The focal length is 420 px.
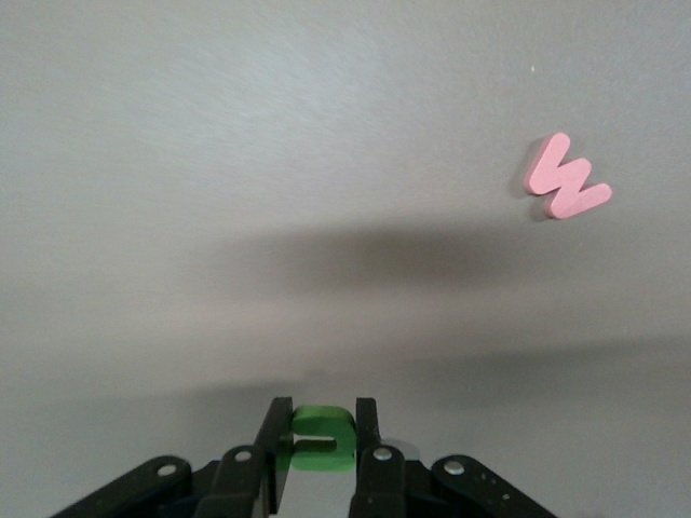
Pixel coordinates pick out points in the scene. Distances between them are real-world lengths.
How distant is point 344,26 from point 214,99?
6.2cm

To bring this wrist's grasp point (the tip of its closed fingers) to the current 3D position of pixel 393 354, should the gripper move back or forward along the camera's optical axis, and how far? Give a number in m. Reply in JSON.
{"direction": "forward", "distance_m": 0.034}

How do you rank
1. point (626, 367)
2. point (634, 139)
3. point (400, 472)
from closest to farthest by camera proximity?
1. point (400, 472)
2. point (634, 139)
3. point (626, 367)

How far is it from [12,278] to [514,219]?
9.09 inches

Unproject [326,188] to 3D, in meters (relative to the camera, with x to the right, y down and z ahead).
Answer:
(-0.010, -0.033, 0.182)

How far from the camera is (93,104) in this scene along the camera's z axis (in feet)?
0.576

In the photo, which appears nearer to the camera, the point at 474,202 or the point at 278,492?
the point at 278,492

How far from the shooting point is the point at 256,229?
18.6cm

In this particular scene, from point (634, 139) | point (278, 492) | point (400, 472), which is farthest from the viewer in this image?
point (634, 139)

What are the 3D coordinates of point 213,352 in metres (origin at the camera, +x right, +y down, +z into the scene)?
(-0.065, 0.042, 0.199)

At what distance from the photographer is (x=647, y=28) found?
0.167 meters

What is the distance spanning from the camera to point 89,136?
0.178 m

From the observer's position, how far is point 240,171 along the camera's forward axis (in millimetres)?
181

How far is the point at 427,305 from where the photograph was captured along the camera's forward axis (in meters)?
0.193

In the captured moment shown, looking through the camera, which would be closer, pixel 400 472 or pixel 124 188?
pixel 400 472

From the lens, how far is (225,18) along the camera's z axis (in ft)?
0.551

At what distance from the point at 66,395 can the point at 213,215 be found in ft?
0.390

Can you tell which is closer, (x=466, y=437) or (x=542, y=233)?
(x=542, y=233)

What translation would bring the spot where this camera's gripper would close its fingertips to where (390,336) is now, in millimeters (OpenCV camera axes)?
(30, -28, 32)

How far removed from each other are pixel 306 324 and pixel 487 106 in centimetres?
12.4

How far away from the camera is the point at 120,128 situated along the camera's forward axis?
178mm

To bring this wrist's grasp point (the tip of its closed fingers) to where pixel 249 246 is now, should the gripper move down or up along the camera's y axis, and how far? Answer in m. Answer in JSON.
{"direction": "up", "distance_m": 0.070}

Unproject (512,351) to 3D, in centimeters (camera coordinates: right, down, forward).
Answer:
(7.7, 4.1, 19.7)

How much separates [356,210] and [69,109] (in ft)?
0.425

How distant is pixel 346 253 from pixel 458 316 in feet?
0.197

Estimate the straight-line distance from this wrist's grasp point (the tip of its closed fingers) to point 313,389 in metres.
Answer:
0.039

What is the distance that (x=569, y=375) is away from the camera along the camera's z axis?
0.200m
